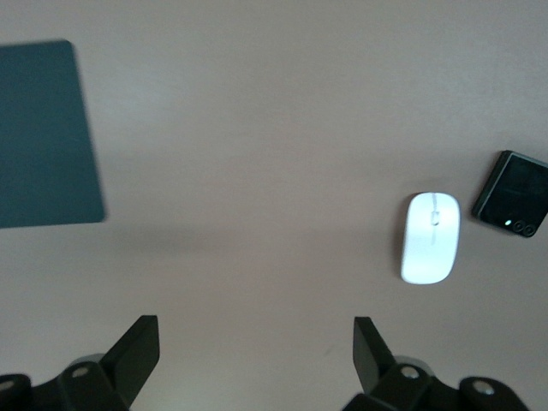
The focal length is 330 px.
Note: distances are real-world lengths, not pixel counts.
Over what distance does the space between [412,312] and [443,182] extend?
16.8 cm

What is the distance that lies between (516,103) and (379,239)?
209mm

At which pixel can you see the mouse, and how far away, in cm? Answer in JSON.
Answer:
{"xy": [430, 238], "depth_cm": 37.4}

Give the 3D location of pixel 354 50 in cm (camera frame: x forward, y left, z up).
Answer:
(35.2, -8.3, 17.0)

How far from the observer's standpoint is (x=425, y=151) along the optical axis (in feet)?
1.231

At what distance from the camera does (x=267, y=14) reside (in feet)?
1.139

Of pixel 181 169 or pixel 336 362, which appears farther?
pixel 336 362

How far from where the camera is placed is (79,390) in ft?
0.312

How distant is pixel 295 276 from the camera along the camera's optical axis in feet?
1.367

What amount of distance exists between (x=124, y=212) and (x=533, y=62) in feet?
1.603

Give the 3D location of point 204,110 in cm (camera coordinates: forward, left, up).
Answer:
(37.3, 8.2, 11.1)

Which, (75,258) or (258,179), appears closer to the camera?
(258,179)

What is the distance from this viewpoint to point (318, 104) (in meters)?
0.367

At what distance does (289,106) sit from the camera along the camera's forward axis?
1.209ft

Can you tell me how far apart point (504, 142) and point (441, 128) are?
0.243 ft

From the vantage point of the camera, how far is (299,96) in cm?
36.6

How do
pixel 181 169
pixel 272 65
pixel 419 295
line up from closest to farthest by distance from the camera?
pixel 272 65, pixel 181 169, pixel 419 295

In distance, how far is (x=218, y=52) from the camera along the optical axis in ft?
1.174
